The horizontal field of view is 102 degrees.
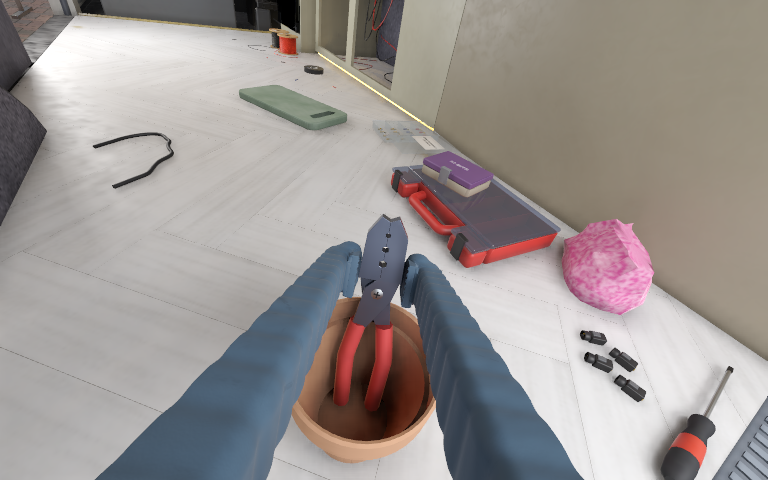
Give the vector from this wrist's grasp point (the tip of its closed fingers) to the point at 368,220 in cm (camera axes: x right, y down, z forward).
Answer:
(-3.0, -7.3, 36.1)

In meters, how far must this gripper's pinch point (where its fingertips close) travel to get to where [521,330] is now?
0.316

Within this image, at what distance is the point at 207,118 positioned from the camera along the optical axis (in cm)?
93.7

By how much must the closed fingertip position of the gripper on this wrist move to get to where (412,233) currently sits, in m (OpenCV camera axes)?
(0.062, -0.046, 0.350)

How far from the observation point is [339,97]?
51.21 inches

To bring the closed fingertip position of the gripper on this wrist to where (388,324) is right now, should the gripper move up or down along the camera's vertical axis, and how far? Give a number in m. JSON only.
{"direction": "down", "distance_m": 0.056}

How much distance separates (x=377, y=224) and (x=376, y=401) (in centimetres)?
20.6

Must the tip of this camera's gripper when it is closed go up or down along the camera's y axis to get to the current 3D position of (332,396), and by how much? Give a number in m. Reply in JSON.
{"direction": "down", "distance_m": 0.154}

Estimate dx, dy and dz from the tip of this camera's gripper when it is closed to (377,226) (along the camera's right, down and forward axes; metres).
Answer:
(-0.003, -0.044, -0.019)

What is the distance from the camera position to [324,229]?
61.7cm

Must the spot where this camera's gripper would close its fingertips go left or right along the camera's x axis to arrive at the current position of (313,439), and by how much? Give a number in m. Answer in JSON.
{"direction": "left", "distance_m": 0.052}

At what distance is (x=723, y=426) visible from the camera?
423 millimetres

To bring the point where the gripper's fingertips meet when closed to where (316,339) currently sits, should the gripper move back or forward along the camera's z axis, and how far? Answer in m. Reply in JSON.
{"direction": "back", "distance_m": 0.156}

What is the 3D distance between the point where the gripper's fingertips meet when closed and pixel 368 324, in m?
0.058

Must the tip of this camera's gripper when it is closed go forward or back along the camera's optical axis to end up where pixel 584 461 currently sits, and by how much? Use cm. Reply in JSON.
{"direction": "forward", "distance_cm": 6.1}

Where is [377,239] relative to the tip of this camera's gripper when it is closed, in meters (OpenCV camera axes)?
(-0.003, -0.033, -0.015)

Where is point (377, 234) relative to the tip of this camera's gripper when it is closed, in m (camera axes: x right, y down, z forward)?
(-0.003, -0.037, -0.017)

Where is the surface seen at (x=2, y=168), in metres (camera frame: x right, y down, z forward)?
(-0.658, -0.123, 0.538)
